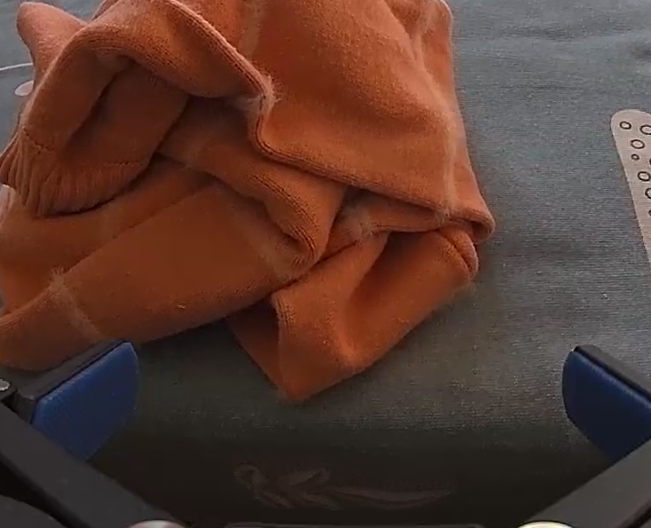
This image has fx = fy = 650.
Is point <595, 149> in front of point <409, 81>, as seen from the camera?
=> No.
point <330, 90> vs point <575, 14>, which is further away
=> Point <575, 14>.
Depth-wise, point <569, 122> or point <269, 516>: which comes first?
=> Point <269, 516>.
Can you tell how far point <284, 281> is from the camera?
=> Approx. 27.8 cm.
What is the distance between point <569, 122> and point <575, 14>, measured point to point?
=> Approx. 11.9 cm.
